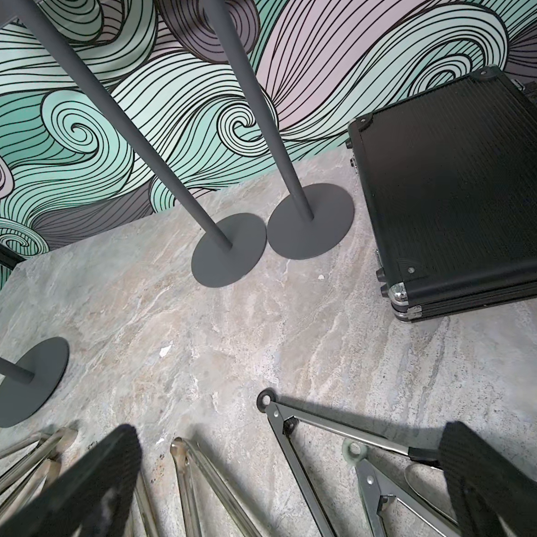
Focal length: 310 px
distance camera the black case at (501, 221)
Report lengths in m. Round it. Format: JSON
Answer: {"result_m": 0.30}
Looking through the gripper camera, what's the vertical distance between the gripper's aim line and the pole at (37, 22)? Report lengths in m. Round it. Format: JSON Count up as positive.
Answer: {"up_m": 0.15}
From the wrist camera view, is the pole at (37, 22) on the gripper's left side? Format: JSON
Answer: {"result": true}
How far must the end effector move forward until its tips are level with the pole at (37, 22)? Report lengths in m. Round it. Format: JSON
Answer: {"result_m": 0.27}
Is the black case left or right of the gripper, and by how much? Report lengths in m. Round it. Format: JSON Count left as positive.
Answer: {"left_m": -0.21}
